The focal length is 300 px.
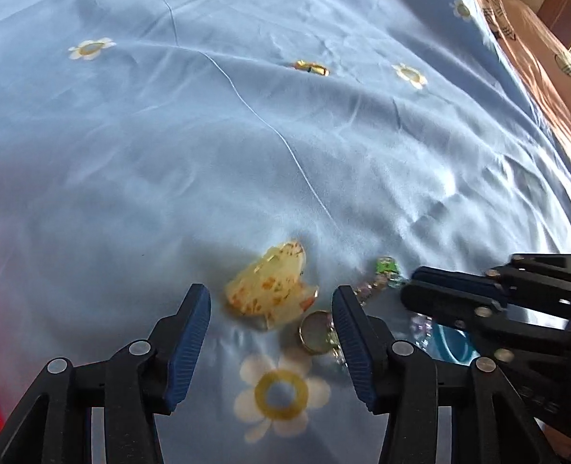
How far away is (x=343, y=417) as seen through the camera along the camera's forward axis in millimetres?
123

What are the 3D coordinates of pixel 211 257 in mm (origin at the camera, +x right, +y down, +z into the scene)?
(-37, 13, 147)

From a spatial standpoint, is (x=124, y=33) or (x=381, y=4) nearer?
(x=124, y=33)

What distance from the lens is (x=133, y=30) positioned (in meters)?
0.208

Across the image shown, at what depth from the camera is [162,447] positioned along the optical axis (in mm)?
99

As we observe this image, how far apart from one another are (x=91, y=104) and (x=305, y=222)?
17.2 cm

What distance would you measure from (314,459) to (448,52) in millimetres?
547

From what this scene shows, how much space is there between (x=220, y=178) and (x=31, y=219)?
12.3cm

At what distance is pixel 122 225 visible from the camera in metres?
0.141

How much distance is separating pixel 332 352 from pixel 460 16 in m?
0.563

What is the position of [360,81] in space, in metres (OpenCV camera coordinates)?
(0.072, -0.139, 0.243)

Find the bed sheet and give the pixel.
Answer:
[189,118]

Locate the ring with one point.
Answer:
(316,332)

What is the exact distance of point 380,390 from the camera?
0.067 m

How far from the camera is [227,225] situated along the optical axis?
0.155 m

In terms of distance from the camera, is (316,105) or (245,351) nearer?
(245,351)

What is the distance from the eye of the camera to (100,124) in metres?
0.156

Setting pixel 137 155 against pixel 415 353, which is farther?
pixel 137 155

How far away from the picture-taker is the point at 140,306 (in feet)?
0.419
